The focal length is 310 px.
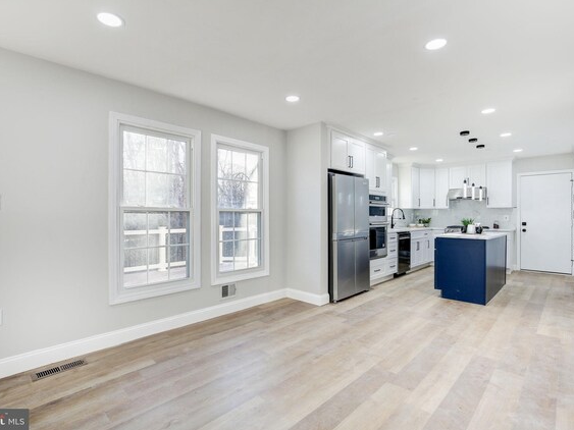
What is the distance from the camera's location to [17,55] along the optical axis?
2.46 metres

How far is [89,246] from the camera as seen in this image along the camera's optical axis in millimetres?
2803

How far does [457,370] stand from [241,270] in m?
2.60

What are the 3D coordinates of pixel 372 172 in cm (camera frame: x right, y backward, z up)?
(150, -544, 74)

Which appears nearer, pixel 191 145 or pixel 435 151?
pixel 191 145

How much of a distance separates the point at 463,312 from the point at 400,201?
403 centimetres

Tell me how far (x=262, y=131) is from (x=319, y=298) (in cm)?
247

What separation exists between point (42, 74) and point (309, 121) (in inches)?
115

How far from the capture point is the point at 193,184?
11.7 ft

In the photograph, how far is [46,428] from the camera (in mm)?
1804

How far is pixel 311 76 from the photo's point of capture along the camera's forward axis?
2904mm

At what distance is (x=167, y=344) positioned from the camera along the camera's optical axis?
117 inches

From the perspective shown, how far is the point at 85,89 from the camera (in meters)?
2.79

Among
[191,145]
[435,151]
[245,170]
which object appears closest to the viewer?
[191,145]

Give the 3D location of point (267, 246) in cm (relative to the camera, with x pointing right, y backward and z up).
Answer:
(-28, -443, -44)

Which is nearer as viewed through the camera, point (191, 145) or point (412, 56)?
point (412, 56)

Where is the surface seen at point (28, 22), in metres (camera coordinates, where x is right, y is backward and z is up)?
(-1.76, -2.09, 1.30)

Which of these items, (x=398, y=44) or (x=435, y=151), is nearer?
(x=398, y=44)

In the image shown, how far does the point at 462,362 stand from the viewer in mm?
2633

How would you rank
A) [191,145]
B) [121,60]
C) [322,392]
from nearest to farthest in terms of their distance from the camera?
[322,392], [121,60], [191,145]

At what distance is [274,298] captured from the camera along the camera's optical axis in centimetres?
451

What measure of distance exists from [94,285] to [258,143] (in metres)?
2.62

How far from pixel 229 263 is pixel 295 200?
4.43 feet
